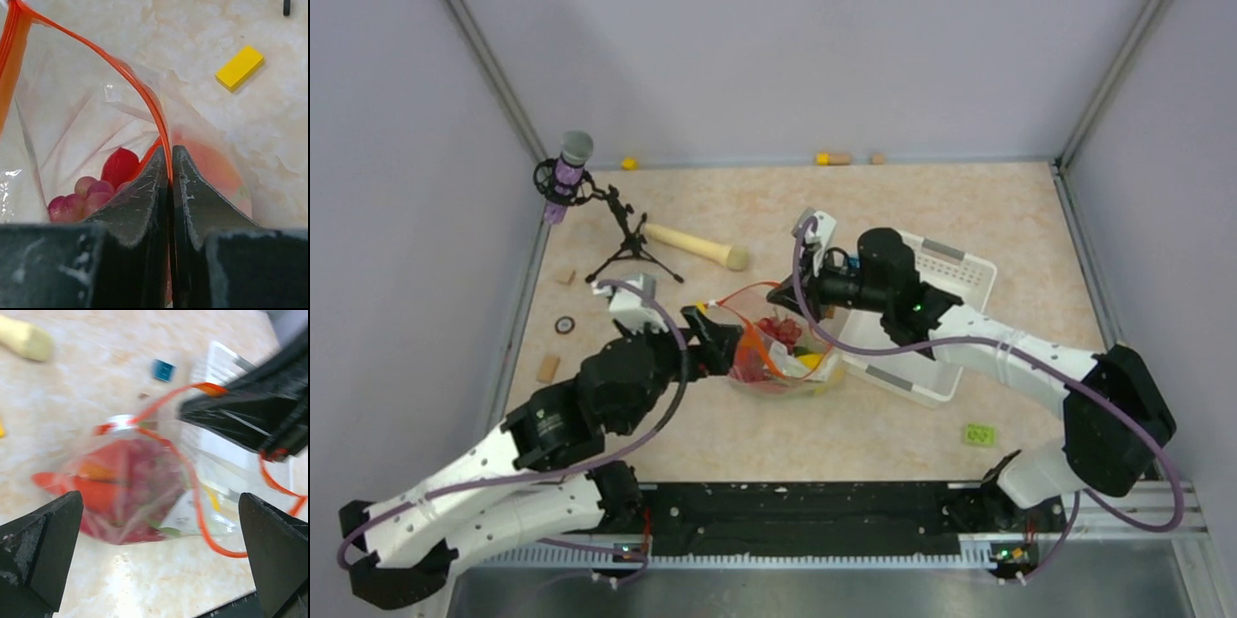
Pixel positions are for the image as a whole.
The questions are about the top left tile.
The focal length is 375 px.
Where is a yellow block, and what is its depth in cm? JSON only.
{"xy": [239, 67], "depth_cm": 39.3}
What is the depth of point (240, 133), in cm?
37.3
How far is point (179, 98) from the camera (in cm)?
39.6
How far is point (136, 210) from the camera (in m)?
0.08
